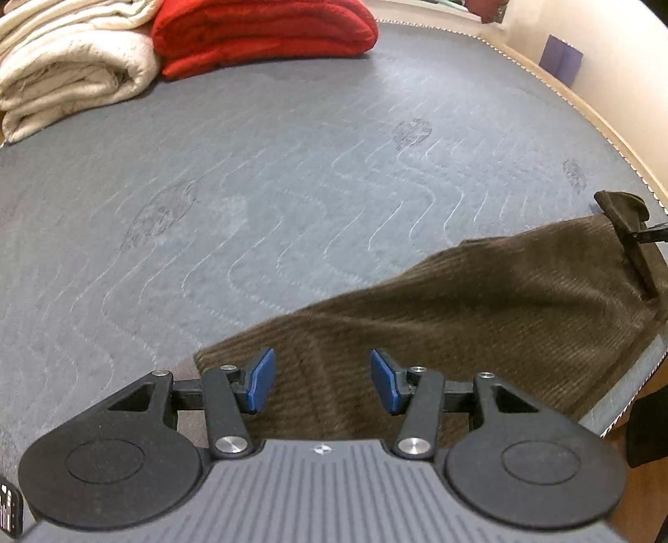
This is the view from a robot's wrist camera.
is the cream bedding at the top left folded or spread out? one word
folded

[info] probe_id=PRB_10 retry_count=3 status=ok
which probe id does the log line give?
PRB_10

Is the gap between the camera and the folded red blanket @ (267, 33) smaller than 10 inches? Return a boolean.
False

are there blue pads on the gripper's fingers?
yes, there are

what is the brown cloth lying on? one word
mattress

